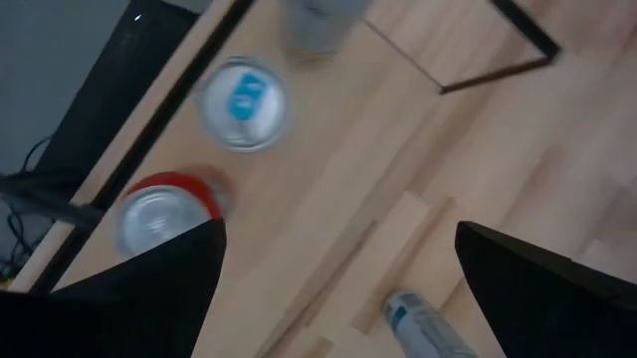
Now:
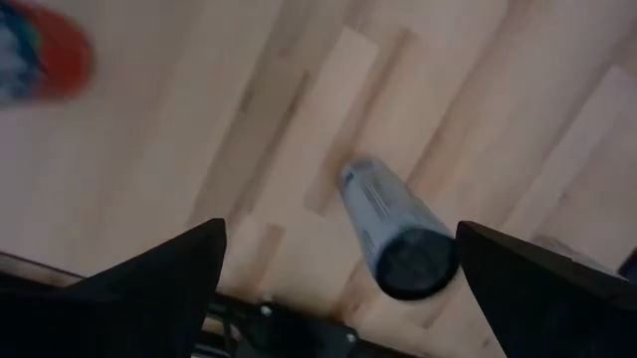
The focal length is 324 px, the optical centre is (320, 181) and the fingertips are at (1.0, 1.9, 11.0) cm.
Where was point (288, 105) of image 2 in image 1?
[355, 242]
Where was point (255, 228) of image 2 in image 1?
[310, 339]
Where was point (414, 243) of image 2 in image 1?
out of view
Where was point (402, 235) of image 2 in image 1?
out of view
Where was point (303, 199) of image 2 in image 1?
[351, 320]
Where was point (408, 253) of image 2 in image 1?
out of view
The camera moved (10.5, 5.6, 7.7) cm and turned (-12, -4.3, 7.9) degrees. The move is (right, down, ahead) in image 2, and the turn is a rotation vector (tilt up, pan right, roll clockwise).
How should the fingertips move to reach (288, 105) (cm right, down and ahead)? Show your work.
In image 1: (355, 242)
Lens distortion: small
With the camera's turn undone = (355, 242) rotated by (12, 4.3, -7.9) degrees = (383, 167)
Shift in x = 383 - 288 = 95 px
Pixels from centre = 383 - 320 = 63 px
Depth = (focal length · move right - pixels from centre · move ahead) / shift = (324 · 10.5 - 63 · 7.7) / 95 = (3402 - 485.1) / 95 = 2916.9 / 95 = 30.7 cm
Right of the camera = (x - centre x) · depth / focal length = (288 - 320) · 30.7 / 324 = -3.0 cm
Down from the camera = (y - centre y) · depth / focal length = (105 - 181) · 30.7 / 324 = -7.2 cm
From the fingertips = (right, down, depth) - fingertips = (-3.0, -7.2, 30.7) - (1.0, 1.9, 11.0) = (-4.0, -9.1, 19.7) cm
Is that point where the fingertips would close? no
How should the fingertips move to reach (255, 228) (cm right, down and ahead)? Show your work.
In image 1: (310, 339)
Lens distortion: small
With the camera's turn undone = (310, 339) rotated by (12, 4.3, -7.9) degrees = (350, 261)
Shift in x = 350 - 255 = 95 px
Pixels from centre = 350 - 320 = 30 px
Depth = (focal length · move right - pixels from centre · move ahead) / shift = (324 · 10.5 - 30 · 7.7) / 95 = (3402 - 231) / 95 = 3171 / 95 = 33.4 cm
Right of the camera = (x - centre x) · depth / focal length = (255 - 320) · 33.4 / 324 = -6.7 cm
Down from the camera = (y - centre y) · depth / focal length = (228 - 181) · 33.4 / 324 = 4.8 cm
From the fingertips = (right, down, depth) - fingertips = (-6.7, 4.8, 33.4) - (1.0, 1.9, 11.0) = (-7.7, 2.9, 22.4) cm
Is that point where the fingertips would close? no
